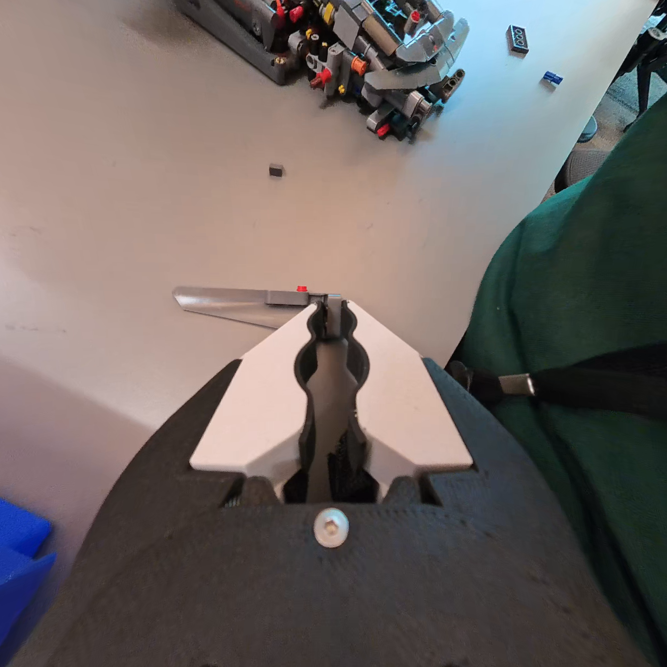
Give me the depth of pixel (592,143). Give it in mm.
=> Pixel (592,143) sits about 1430 mm away.
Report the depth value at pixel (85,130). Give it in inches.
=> The camera is 6.6 in from pixel (85,130).
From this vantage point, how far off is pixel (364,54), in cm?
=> 17.8 cm, roughly.
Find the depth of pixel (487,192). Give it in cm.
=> Approximately 20.2 cm.
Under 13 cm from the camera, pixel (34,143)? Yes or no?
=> no
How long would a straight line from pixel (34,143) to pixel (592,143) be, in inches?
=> Somewhere around 84.4 in.
